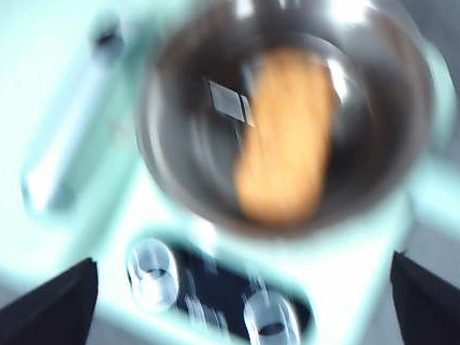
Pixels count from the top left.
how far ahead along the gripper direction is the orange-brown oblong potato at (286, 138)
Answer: 13.7 cm
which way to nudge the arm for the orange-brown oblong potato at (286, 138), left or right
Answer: right
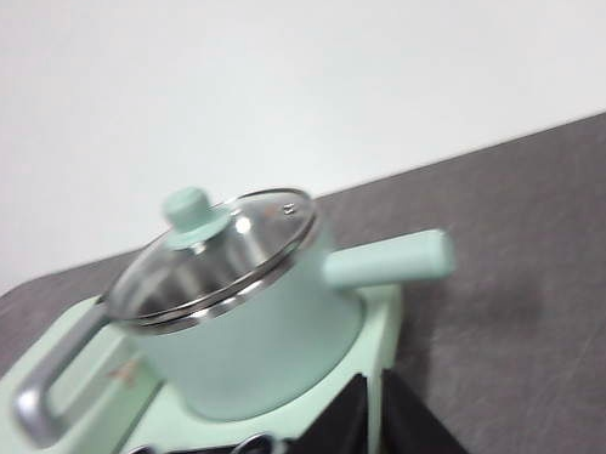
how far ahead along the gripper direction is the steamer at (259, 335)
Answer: 19.1 cm
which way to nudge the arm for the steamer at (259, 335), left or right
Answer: left
